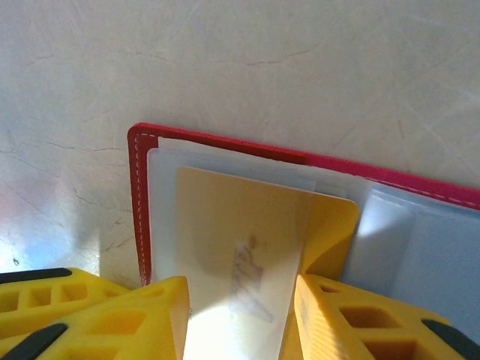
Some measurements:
Estimate how much forward motion is left before the fingertips come level with the yellow card at pixel [247, 240]. (Unit: centimeters) Digits only.
0.8
in gripper frame, up/down to the yellow card at pixel [247, 240], in centimeters? Digits only. Positive means down.
-1.4
Where does the yellow card at pixel [247, 240] sit laterally compared with the fingertips, in centimeters? Digits only. Count right as positive.
+0.2
